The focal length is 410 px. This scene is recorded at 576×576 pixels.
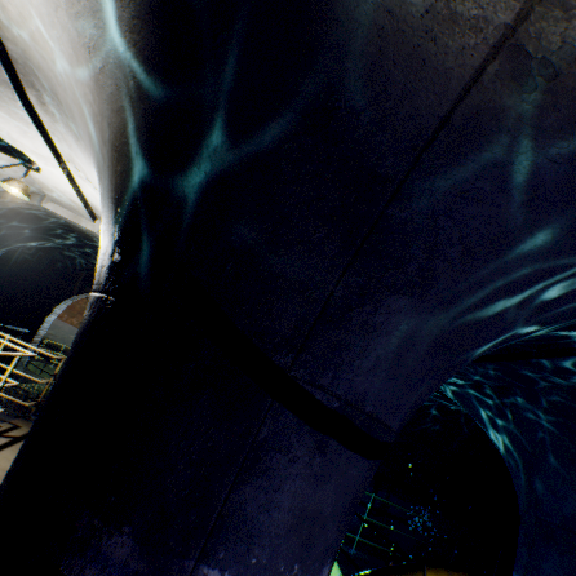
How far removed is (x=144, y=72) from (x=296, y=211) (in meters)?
1.04

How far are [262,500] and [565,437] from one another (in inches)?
229

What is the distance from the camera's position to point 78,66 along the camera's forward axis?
2596mm

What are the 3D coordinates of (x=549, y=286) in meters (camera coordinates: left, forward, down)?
(-1.46, 2.27, 0.00)

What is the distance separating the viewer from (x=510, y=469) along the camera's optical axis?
7.03 meters

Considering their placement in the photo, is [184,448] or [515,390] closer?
[184,448]

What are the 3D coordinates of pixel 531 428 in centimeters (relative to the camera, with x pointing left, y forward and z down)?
(-389, 639, 225)

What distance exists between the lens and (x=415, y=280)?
1972 mm

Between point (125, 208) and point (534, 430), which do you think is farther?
point (534, 430)

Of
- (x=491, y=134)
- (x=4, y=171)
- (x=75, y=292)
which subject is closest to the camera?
(x=491, y=134)

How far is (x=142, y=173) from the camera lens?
226 centimetres

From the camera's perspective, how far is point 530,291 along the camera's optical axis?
7.41 ft

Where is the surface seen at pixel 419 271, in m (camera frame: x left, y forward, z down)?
(-0.63, 1.96, -0.07)

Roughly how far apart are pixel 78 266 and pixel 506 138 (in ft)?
46.7

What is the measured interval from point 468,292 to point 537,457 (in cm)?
600

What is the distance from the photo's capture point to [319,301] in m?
1.97

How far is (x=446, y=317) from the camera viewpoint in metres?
2.16

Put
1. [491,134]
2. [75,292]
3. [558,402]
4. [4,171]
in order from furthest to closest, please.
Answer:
1. [75,292]
2. [4,171]
3. [558,402]
4. [491,134]

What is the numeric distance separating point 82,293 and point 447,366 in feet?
47.0

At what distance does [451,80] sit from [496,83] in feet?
0.54

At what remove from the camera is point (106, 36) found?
220 centimetres

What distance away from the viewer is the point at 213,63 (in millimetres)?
1842

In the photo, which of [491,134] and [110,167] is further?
[110,167]
